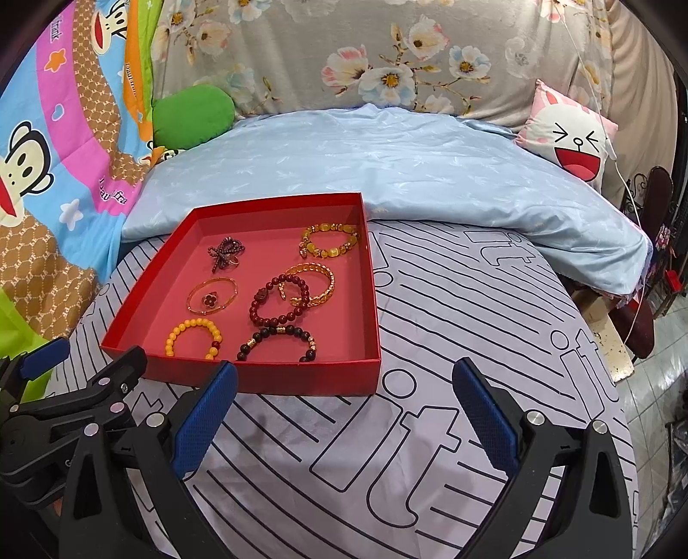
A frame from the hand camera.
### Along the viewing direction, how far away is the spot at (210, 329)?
0.228 m

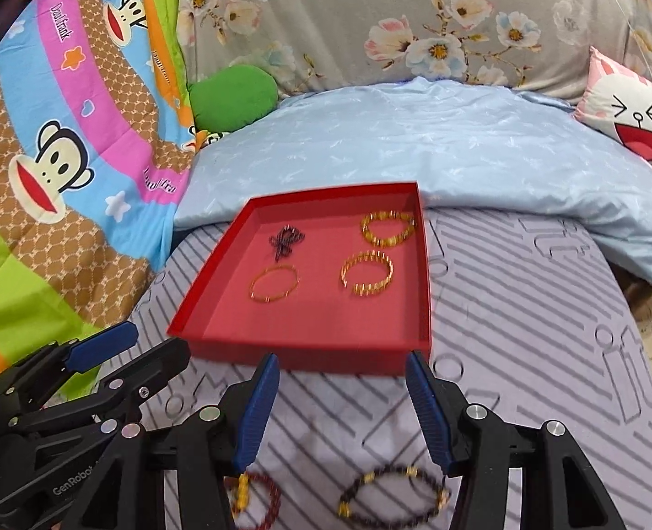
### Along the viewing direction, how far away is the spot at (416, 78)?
0.850 m

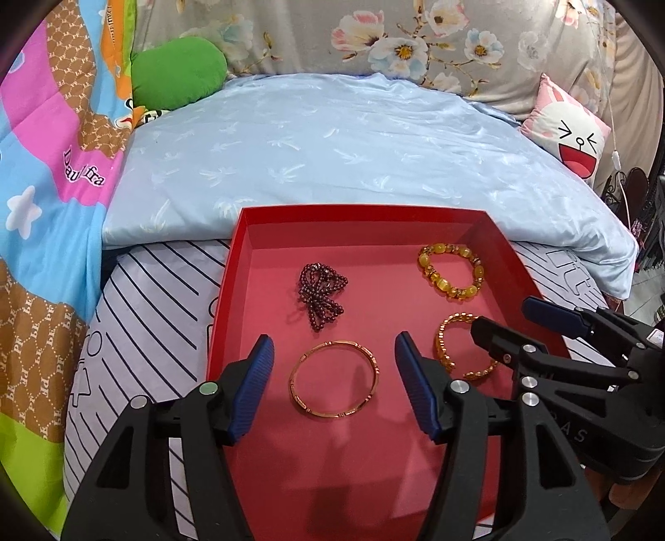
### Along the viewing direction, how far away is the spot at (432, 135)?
0.409 m

